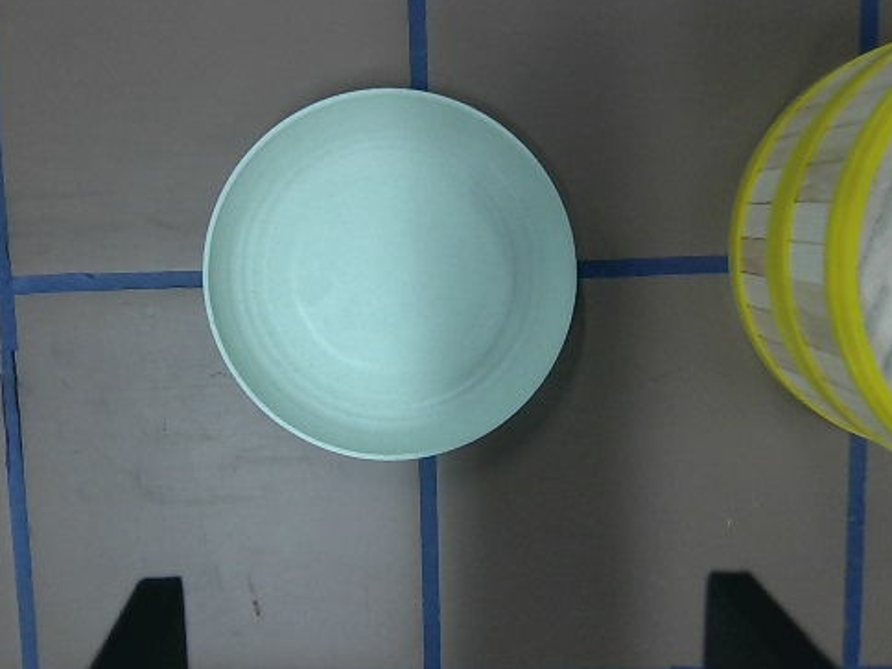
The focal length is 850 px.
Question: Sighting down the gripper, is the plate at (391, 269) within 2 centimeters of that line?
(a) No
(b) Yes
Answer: a

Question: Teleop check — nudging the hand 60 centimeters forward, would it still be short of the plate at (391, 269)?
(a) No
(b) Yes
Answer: a

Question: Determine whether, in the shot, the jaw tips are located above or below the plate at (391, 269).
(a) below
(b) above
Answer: a

